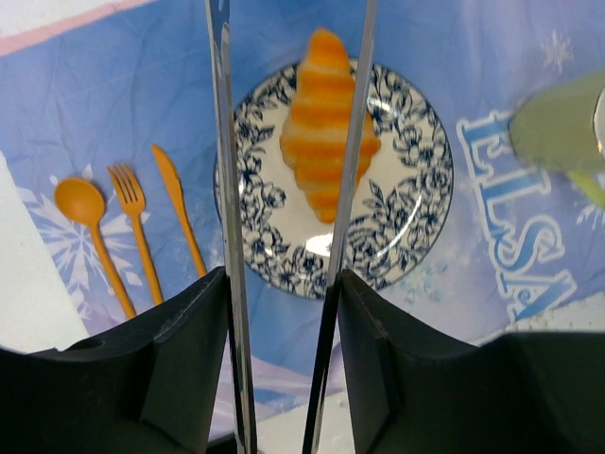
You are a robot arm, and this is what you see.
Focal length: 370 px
**Depth of the surface at (x=330, y=438) from the viewer (cm)?**
I'd estimate 39.8 cm.

**Give the depth of the surface at (x=505, y=252) relative to the camera. Answer in cm.**
The depth is 37.5 cm.

**So how far away from us is the surface at (x=478, y=95) in this picture (cm)?**
I'd say 34.7 cm.

**Would you say the surface at (x=443, y=310) or the surface at (x=186, y=49) is farther from the camera?**
The surface at (x=443, y=310) is the farther one.

**The surface at (x=549, y=186) — depth (cm)?**
Around 36.7 cm.

**Next, the distance between the surface at (x=478, y=95) and the surface at (x=330, y=438). Answer in cm.**
It comes to 38.2 cm.

**How long would a straight line from the surface at (x=443, y=310) to the surface at (x=549, y=186) be (cm)?**
My estimate is 16.3 cm.

